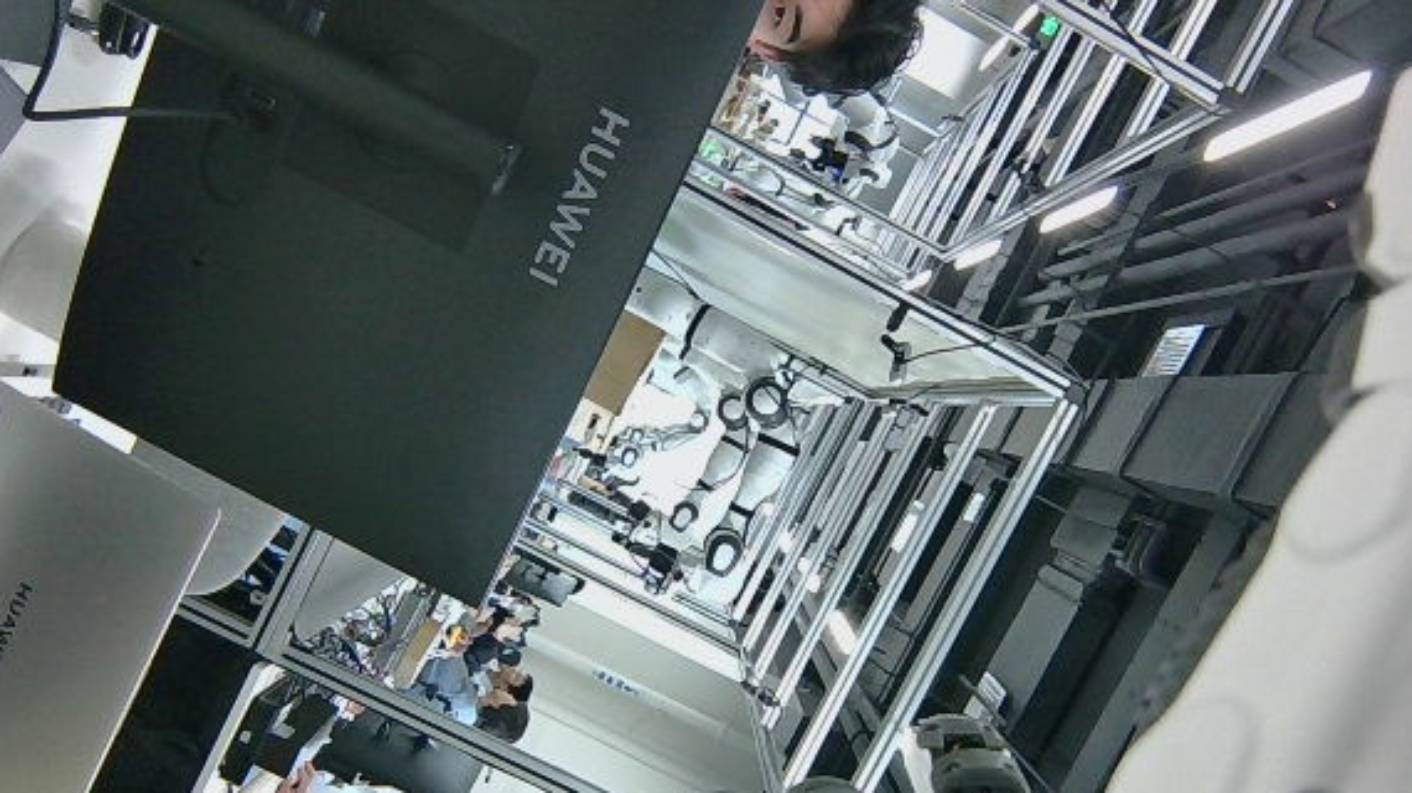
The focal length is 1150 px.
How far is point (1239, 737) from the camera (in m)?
0.09
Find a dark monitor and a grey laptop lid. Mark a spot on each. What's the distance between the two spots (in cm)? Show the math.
Dark monitor: at (315, 313), depth: about 70.4 cm
Grey laptop lid: at (68, 543), depth: about 83.2 cm
Difference across the image: about 26.9 cm
Depth difference = 83.2 - 70.4 = 12.8 cm
Straight-line distance = sqrt(difference across the image^2 + depth difference^2) = sqrt(26.9^2 + 12.8^2) = 29.8 cm
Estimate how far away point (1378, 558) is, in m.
0.09
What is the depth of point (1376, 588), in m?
0.09
